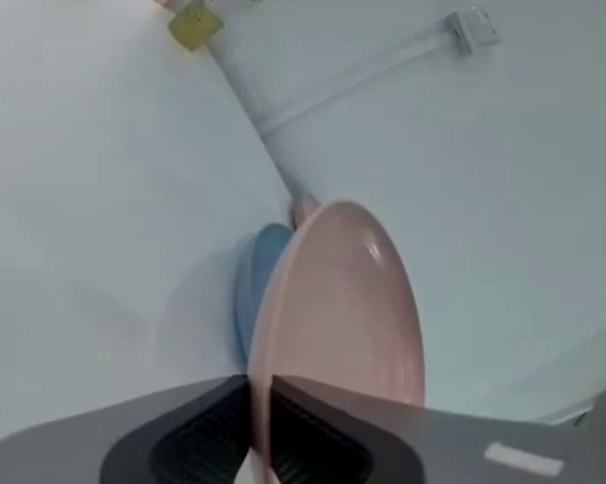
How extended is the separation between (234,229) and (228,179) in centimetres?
7.5

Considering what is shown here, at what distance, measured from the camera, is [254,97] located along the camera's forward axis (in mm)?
512

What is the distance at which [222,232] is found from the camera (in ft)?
0.88

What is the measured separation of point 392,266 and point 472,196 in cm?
49.6

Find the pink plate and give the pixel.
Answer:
[341,333]

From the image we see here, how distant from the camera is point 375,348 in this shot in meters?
0.21

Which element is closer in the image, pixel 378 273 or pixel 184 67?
pixel 378 273

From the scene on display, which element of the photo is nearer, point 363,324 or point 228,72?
point 363,324

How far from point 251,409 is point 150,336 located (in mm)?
96

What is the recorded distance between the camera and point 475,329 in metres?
0.78

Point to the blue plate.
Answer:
(261, 285)

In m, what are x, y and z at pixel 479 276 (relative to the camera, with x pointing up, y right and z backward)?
(-0.093, 0.502, -0.677)

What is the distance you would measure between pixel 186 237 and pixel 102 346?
0.395 feet

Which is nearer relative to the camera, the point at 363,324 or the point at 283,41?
the point at 363,324

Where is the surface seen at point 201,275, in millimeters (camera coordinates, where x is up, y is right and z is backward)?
(-29, -89, -214)

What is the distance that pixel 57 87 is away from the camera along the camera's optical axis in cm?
12.5

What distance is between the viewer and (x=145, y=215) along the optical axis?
0.18 metres

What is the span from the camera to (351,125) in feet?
1.73

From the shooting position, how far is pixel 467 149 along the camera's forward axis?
523 millimetres
